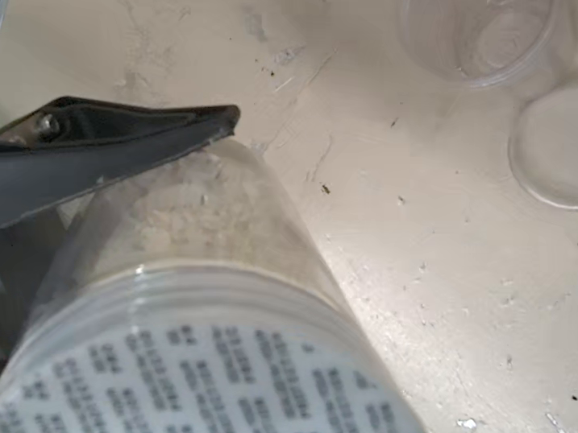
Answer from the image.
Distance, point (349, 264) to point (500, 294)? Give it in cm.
9.6 cm.
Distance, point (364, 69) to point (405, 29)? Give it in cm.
3.6 cm.
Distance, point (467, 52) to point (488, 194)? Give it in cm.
8.3 cm.
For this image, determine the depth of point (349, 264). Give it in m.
0.409 m.
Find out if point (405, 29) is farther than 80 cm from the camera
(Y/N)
N.
